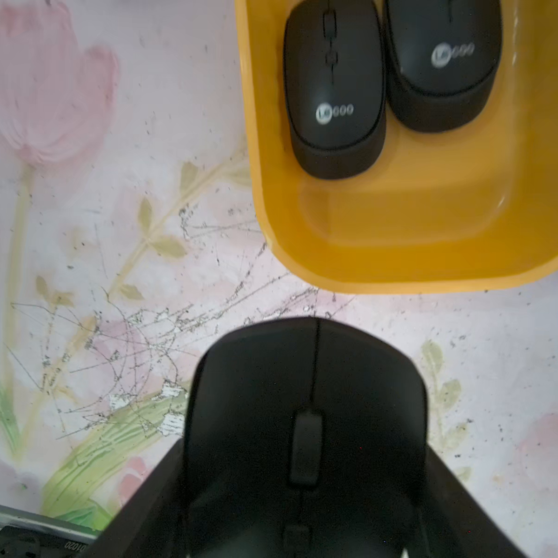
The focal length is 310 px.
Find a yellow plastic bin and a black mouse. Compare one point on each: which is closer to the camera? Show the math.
Yellow plastic bin: at (474, 208), depth ≈ 20.1 cm
Black mouse: at (335, 66), depth ≈ 17.4 cm
Depths: 17.4 < 20.1
Answer: black mouse
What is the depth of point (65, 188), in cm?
24.3
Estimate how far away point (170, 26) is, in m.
0.211
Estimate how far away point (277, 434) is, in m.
0.070
